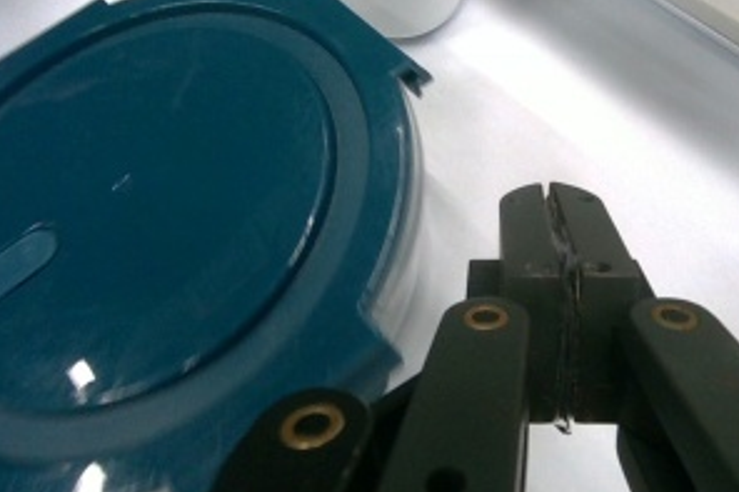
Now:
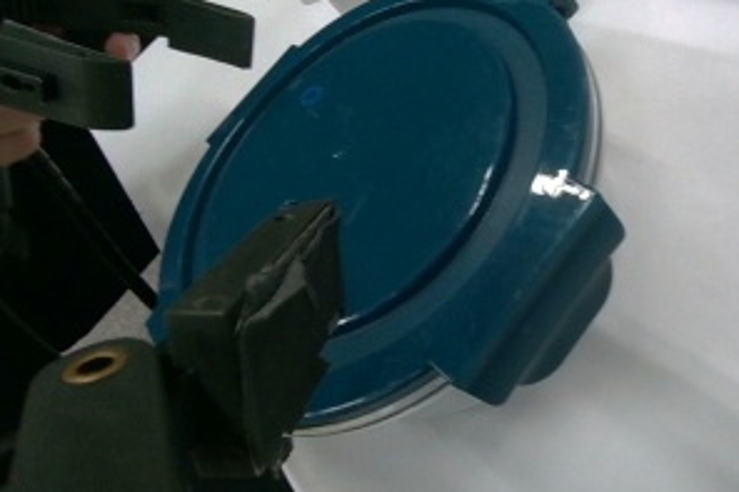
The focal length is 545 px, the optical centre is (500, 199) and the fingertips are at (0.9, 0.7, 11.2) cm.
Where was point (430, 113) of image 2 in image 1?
[237, 168]
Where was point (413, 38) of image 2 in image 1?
[245, 57]
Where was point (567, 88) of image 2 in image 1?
[378, 218]
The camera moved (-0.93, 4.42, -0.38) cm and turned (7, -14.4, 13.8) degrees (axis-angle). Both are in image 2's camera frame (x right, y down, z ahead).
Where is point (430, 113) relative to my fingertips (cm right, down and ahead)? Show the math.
In image 1: (237, 168)
Lens distortion: small
Corrected for the turn = (237, 168) rotated by (-7, 14.4, -13.8) degrees = (396, 277)
Shift in y = 277 − 113 = 164 px
Pixels from centre = 277 − 199 = 78 px
Depth = (focal length × move down − pixels from centre × move ahead) ÷ shift = (545 × 4.42 − 78 × (-0.38)) ÷ 164 = (2408.9 − (-29.64)) ÷ 164 = 2438.54 ÷ 164 = 14.9 cm
Right of the camera = (x − centre x) × depth ÷ focal length = (430 − 500) × 14.9 ÷ 545 = -1.9 cm
Down from the camera = (y − centre y) × depth ÷ focal length = (113 − 199) × 14.9 ÷ 545 = -2.4 cm
From the fingertips = (right, down, depth) − fingertips = (-1.9, -2.4, 14.9) − (0.9, 0.7, 11.2) = (-2.8, -3.1, 3.7) cm
If I closed now, would that point be between the fingertips? no
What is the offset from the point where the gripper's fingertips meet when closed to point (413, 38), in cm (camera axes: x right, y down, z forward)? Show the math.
In image 1: (245, 57)
Lens distortion: small
Corrected for the turn = (245, 57) rotated by (-7, 14.4, -13.8) degrees = (383, 177)
Shift in y = 177 − 38 = 139 px
Pixels from centre = 177 − 199 = -22 px
Depth = (focal length × move down − pixels from centre × move ahead) ÷ shift = (545 × 4.42 − (-22) × (-0.38)) ÷ 139 = (2408.9 − 8.36) ÷ 139 = 2400.54 ÷ 139 = 17.3 cm
Right of the camera = (x − centre x) × depth ÷ focal length = (413 − 500) × 17.3 ÷ 545 = -2.8 cm
Down from the camera = (y − centre y) × depth ÷ focal length = (38 − 199) × 17.3 ÷ 545 = -5.1 cm
From the fingertips = (right, down, depth) − fingertips = (-2.8, -5.1, 17.3) − (0.9, 0.7, 11.2) = (-3.7, -5.8, 6.1) cm
If I closed now, would that point be between the fingertips? no
